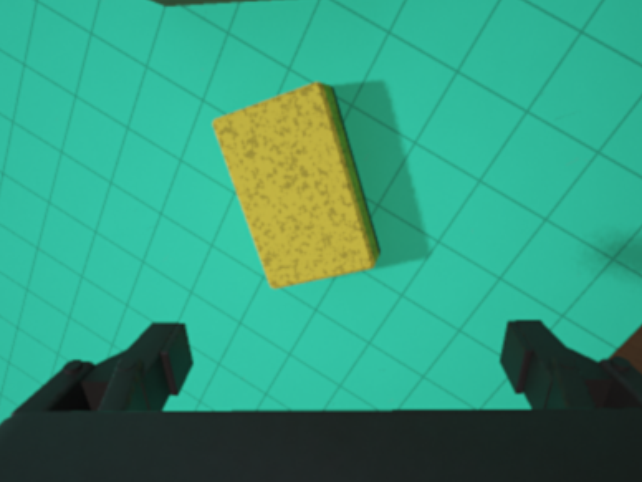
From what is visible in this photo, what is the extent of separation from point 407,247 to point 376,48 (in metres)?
0.115

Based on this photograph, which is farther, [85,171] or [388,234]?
[85,171]

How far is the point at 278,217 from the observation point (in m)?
0.238

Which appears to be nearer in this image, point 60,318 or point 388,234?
point 388,234

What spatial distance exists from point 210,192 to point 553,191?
0.685ft

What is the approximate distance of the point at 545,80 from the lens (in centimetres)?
20.3

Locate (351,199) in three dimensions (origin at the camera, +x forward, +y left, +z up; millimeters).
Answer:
(223, -17, 23)

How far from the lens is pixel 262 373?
0.306 metres

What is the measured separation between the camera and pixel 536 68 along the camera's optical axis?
203 mm

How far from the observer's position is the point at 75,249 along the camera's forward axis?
32.2 cm

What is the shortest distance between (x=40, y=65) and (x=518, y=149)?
31.0 centimetres

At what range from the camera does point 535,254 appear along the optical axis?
0.748 feet

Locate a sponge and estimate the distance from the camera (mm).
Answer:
(300,186), 229 mm

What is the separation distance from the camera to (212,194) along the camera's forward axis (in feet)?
0.905

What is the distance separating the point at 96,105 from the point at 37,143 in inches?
2.41

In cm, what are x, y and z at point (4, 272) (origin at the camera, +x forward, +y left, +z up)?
(35.0, 25.9, -2.6)

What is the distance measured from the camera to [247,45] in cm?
24.2

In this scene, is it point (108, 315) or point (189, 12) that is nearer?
point (189, 12)
